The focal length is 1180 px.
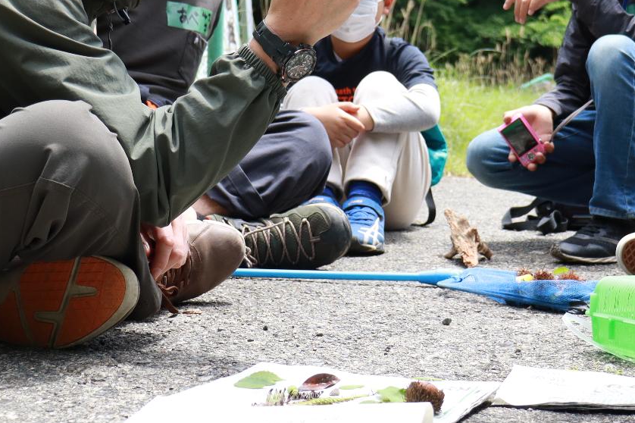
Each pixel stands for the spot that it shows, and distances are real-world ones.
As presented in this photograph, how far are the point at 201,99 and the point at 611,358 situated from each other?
3.67ft

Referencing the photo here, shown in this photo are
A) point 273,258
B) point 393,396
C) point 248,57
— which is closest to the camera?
point 393,396

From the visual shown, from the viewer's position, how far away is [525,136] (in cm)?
456

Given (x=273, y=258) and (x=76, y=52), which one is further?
(x=273, y=258)

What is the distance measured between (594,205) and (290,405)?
2576 millimetres

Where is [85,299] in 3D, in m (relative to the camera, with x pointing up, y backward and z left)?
(-0.17, -2.48, 0.46)

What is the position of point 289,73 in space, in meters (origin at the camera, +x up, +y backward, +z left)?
(0.29, -2.47, 0.06)

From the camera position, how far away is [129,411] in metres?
2.10

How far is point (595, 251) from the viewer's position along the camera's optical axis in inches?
164

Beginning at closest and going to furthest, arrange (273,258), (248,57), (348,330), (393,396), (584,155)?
1. (393,396)
2. (248,57)
3. (348,330)
4. (273,258)
5. (584,155)

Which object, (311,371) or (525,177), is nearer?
(311,371)

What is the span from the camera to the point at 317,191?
4.31m

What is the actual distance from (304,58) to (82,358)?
0.76m

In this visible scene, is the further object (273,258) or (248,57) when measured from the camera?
(273,258)

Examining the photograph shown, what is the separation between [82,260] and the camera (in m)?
2.44

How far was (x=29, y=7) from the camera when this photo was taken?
2.34 meters

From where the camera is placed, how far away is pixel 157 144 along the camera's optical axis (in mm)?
2387

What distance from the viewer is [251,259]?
386cm

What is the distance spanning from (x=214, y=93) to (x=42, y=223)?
1.36ft

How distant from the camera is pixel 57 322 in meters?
2.51

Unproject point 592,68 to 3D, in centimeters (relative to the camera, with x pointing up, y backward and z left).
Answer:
(53, -431, -103)

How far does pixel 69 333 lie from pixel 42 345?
80mm

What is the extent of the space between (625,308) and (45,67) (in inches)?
54.3
